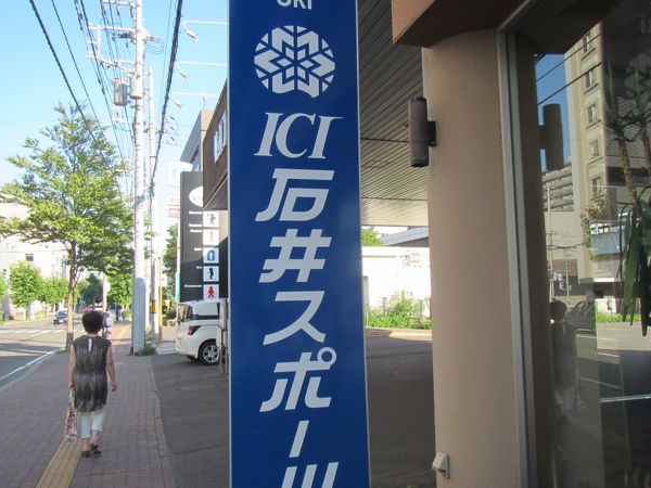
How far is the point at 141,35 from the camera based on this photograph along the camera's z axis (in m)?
20.8

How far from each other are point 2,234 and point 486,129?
20.8 m

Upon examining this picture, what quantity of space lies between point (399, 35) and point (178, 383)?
34.1ft

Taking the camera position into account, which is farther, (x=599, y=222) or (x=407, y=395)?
(x=407, y=395)

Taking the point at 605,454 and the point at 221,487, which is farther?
the point at 221,487

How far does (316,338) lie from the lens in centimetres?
275

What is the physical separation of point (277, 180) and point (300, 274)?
0.48 meters

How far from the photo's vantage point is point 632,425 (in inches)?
119

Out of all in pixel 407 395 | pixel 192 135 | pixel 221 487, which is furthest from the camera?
pixel 192 135

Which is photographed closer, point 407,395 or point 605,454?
point 605,454

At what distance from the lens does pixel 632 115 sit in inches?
119

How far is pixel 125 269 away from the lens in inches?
869

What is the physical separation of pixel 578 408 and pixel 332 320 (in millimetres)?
1692

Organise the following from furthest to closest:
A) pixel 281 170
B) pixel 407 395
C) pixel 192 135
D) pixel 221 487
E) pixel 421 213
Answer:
1. pixel 192 135
2. pixel 421 213
3. pixel 407 395
4. pixel 221 487
5. pixel 281 170

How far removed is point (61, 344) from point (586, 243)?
88.2 feet

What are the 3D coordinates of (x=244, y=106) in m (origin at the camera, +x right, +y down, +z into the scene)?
(-0.40, -0.68, 2.75)

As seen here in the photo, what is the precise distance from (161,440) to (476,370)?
5.20 m

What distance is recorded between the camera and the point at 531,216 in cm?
346

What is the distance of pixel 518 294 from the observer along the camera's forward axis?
3.32 meters

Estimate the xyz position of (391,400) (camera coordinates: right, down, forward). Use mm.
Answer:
(1062, 2536, 8992)

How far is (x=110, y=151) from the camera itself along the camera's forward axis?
20812 millimetres

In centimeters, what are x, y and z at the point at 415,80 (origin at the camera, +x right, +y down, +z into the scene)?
(129, -236, 804)

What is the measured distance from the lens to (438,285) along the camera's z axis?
365cm
